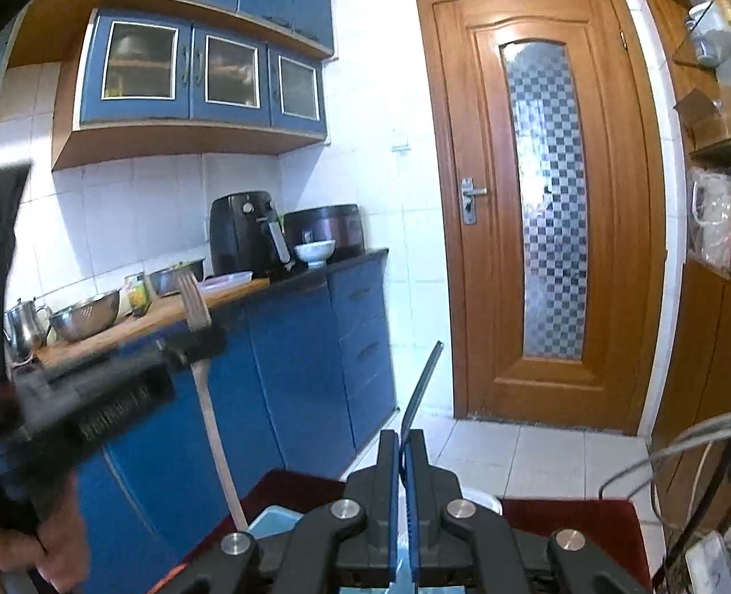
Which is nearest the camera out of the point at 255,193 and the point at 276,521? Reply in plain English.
The point at 276,521 is closest.
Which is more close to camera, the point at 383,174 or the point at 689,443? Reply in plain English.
Should be the point at 689,443.
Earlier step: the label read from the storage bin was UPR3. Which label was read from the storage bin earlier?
UPR3
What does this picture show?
It shows a gripper's view of a home kitchen, with a fork in the foreground, blue cabinets on the left and a wooden door behind.
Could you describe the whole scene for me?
This is a kitchen with blue cabinets along the left, a counter holding metal bowls and dark appliances, and a closed wooden door at the back. In the foreground, black gripper parts are visible, along with a fork on the left and a hand at the left edge. The walls are covered in white tiles and the floor is pale tile.
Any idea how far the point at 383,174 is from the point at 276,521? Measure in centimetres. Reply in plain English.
They're about 139.6cm apart.
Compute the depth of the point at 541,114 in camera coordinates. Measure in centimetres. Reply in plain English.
The depth is 109.0cm.
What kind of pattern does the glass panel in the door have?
A checkered pattern
